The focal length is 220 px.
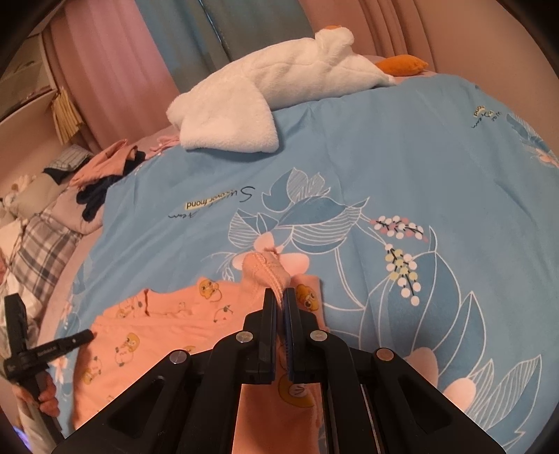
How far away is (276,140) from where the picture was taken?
0.36 m

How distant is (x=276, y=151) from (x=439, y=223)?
31.0 cm

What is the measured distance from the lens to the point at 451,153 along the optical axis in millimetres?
212

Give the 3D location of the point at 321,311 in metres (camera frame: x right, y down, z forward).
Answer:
(0.033, 0.056, 0.159)

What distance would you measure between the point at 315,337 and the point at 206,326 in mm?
138

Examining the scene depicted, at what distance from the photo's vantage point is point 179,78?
2.934 ft

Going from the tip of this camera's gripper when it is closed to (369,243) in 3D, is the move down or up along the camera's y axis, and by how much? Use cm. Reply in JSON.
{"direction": "up", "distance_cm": 3.4}

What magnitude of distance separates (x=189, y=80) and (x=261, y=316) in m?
1.35

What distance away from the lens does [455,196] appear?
0.18m

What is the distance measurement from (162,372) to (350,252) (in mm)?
178

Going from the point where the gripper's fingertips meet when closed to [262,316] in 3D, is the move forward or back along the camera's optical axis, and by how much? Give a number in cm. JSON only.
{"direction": "back", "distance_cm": 3.6}

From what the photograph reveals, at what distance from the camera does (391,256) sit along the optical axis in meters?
0.17

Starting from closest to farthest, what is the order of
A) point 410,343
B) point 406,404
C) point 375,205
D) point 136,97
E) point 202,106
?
point 406,404 → point 410,343 → point 375,205 → point 202,106 → point 136,97

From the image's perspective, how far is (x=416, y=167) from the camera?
0.730 feet

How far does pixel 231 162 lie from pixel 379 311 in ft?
1.28

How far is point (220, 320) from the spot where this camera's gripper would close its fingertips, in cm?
8.4

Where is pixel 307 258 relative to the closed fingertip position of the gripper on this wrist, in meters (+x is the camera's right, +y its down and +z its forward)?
(0.027, -0.018, 0.081)

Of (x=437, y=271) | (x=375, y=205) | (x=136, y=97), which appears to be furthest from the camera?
(x=136, y=97)

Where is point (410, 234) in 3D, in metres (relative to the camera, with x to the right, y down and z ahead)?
(0.121, -0.006, 0.171)

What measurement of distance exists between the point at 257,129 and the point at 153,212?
286 millimetres

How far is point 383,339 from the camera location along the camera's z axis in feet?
0.43

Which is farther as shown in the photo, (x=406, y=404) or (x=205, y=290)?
(x=205, y=290)

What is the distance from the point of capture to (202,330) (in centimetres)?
17.3

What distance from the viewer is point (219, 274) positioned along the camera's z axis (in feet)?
0.78

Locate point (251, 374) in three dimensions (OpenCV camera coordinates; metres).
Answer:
(-0.010, 0.046, 0.064)

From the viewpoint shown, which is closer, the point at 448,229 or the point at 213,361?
the point at 213,361
